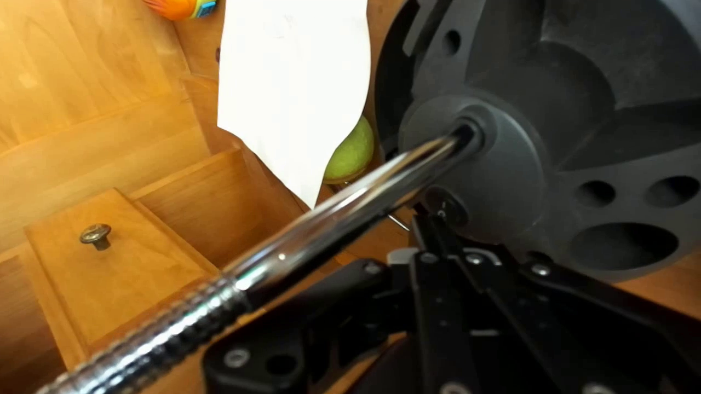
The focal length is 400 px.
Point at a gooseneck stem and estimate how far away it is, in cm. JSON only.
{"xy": [339, 221], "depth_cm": 11.1}
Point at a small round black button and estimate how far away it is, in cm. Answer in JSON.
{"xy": [450, 207], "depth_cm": 17.4}
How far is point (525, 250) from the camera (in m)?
0.168
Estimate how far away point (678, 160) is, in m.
0.126
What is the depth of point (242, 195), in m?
0.512
